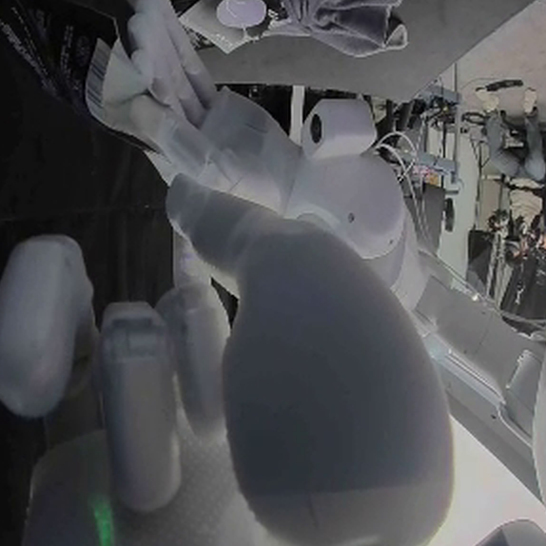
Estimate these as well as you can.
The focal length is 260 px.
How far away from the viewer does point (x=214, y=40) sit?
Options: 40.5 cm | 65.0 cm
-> 40.5 cm
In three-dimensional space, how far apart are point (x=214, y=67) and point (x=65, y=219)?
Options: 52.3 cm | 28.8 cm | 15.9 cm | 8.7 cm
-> 52.3 cm
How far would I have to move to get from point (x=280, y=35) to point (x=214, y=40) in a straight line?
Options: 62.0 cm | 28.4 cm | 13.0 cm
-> 13.0 cm
